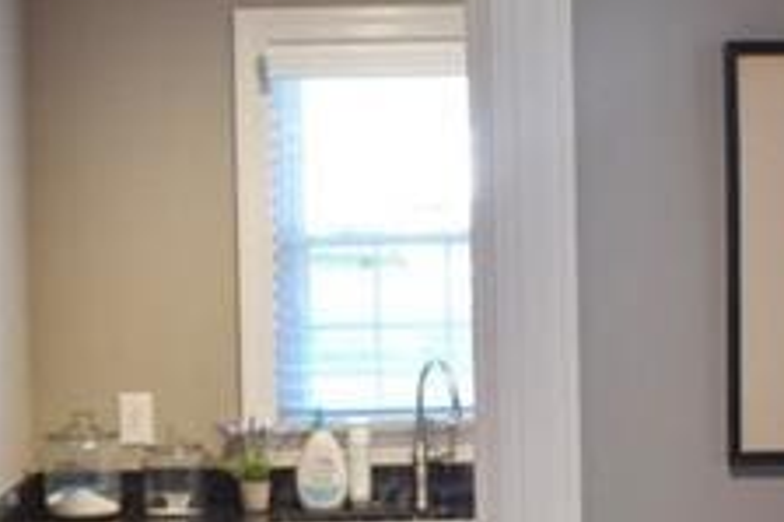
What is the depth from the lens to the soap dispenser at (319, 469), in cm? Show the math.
Edges: (322, 424), (322, 515)
True size parallel to the image plane ~ 22.9 cm
Apparent size = 515 - 424 = 91 px
Focal length ~ 1700 px
Depth = focal length * true size / apparent size = 1700 * 22.9 / 91 = 427.8 cm
